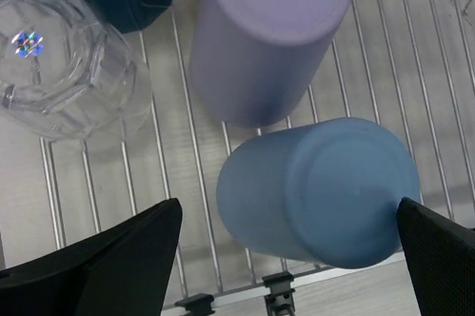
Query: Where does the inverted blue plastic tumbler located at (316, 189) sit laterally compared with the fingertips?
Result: Right by 1.2 cm
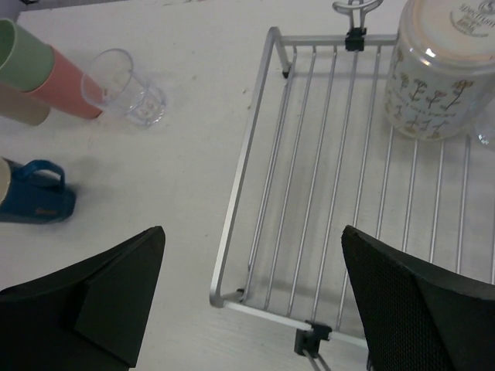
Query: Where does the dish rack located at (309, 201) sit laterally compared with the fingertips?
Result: Right by 6.7 cm
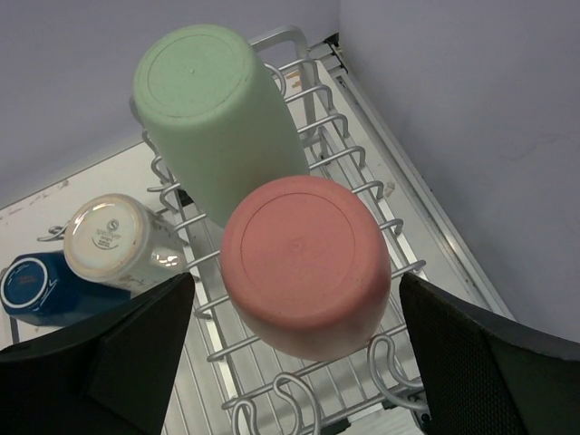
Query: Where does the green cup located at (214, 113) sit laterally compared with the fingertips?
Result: Left by 3.0 cm
